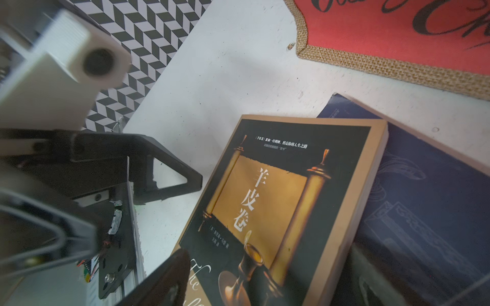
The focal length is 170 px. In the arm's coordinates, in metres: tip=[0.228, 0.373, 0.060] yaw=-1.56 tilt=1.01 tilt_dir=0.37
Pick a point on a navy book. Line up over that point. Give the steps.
Navy book: pixel (424, 212)
Going straight down, the gripper lands at: (261, 255)
Offset right in the picture ≈ 0.082 m
Offset up in the picture ≈ 0.019 m
Picture right, in the arm's axes = (cos(yaw), sin(yaw)) = (cos(-1.56), sin(-1.56)) = (0.011, -1.000)
Picture up, in the arm's axes = (-sin(yaw), cos(yaw)) = (1.000, 0.011)
Move = offset right × picture right + offset up × picture up = 0.082 × (0.011, -1.000) + 0.019 × (1.000, 0.011) = (0.020, -0.082) m
New position = tip + move = (0.228, 0.373) + (0.020, -0.082) = (0.248, 0.291) m
Length of the move = √(0.020² + (-0.082)²) = 0.084 m
Lined up to begin with (within 0.02 m)? 0.084 ≥ 0.02, so no
